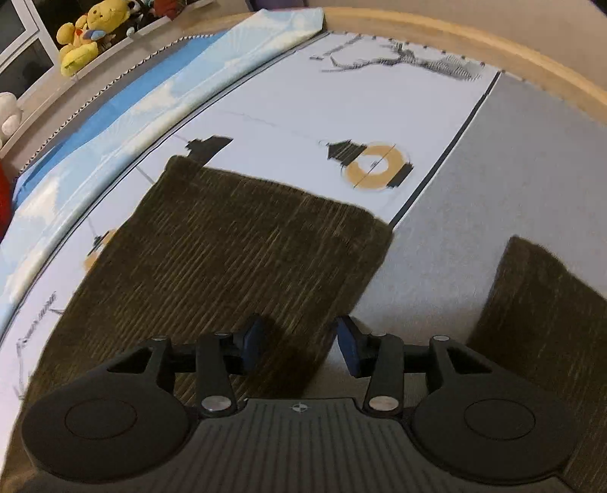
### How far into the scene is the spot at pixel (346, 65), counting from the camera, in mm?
I'd estimate 328 millimetres.

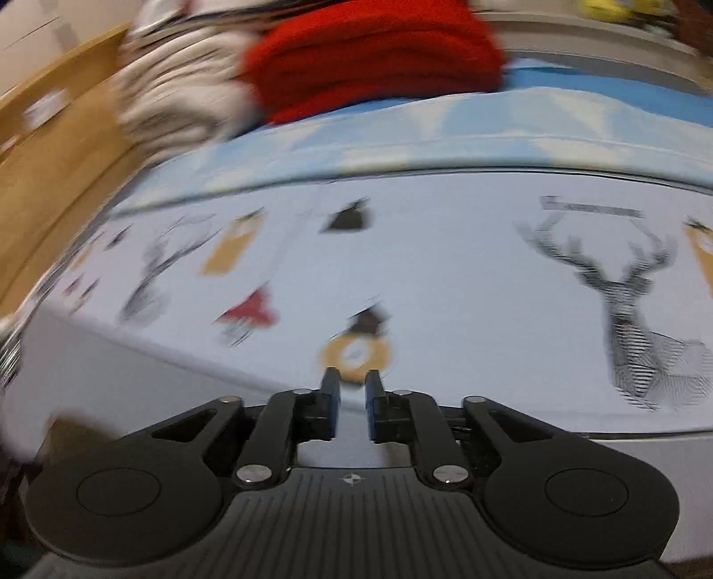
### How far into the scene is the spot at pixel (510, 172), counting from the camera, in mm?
I'd estimate 384 millimetres.

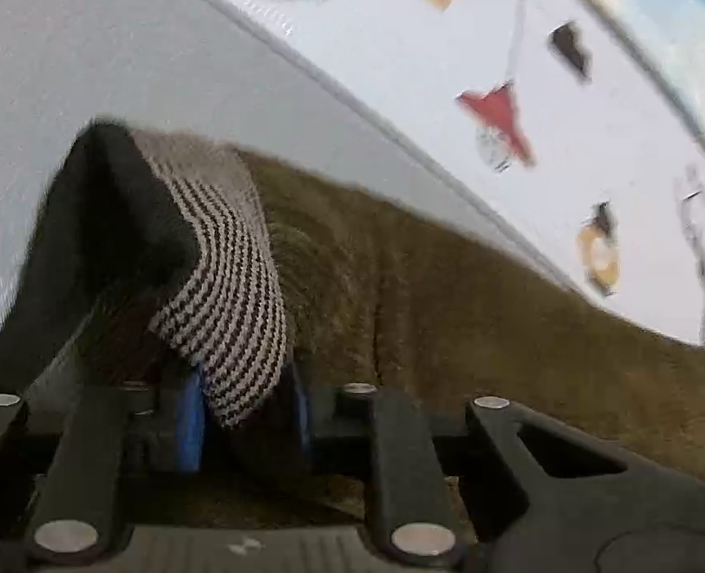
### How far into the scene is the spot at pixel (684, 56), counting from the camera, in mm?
I'd estimate 683 millimetres.

